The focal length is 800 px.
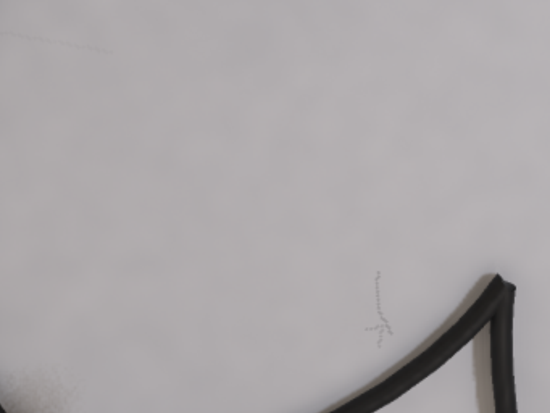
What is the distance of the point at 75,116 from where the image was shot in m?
0.181

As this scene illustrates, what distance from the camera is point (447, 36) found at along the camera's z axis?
16.8 cm

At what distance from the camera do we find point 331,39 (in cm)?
17.0

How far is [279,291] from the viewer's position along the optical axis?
192 millimetres

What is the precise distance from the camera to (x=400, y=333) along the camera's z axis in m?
0.193

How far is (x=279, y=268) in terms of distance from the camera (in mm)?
190

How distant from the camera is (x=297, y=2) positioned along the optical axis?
168 mm

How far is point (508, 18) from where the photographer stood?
6.53 inches

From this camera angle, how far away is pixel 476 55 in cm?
16.9
